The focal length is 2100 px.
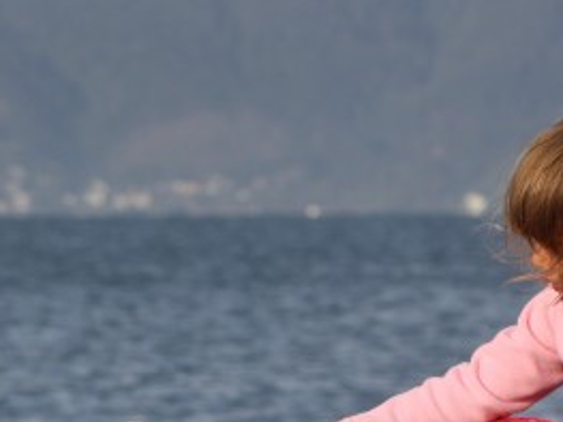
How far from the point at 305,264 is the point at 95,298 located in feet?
80.8

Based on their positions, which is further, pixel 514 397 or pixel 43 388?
pixel 43 388

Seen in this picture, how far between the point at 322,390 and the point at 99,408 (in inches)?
133

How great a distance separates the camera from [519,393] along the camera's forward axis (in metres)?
6.67

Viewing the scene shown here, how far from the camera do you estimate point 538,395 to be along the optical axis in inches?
265

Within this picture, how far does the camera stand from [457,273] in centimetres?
6485

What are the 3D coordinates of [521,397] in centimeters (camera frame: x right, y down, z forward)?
(76, 59, 668)

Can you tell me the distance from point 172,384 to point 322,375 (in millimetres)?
2348

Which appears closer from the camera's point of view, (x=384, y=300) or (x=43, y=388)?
(x=43, y=388)

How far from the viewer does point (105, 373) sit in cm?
2807

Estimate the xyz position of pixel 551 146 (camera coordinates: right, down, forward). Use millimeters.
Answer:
(770, -184, 6044)

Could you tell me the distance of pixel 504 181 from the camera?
6238 millimetres

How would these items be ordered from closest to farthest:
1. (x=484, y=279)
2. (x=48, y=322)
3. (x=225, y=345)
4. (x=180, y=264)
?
(x=225, y=345) < (x=48, y=322) < (x=484, y=279) < (x=180, y=264)

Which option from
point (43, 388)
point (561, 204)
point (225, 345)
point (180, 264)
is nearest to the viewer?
point (561, 204)

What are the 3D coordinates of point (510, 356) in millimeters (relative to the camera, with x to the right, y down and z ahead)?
(718, 457, 6635)

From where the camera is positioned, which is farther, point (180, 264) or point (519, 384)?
point (180, 264)

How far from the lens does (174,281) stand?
62.1 m

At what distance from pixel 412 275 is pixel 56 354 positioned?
32375 mm

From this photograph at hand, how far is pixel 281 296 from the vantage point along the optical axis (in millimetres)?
51852

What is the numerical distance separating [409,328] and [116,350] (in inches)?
269

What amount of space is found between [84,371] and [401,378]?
4.57 metres

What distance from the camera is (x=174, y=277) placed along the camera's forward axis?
6524 centimetres

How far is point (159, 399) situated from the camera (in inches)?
941
